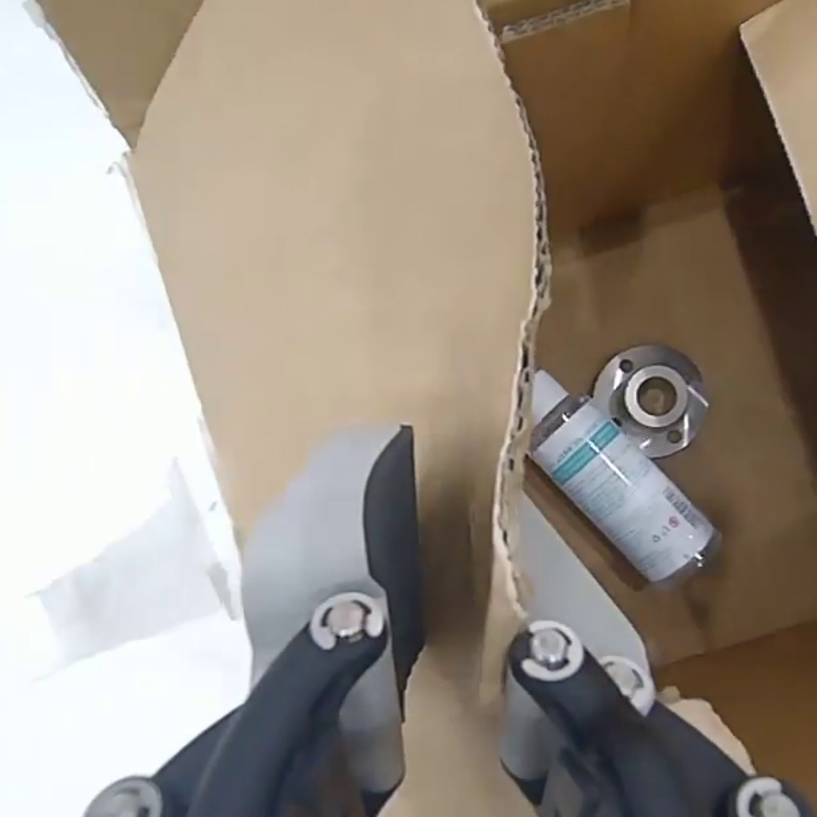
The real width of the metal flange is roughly 5.2 cm.
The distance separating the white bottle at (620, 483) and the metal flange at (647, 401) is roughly 4.4 cm.
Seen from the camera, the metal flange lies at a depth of 29.8 cm.
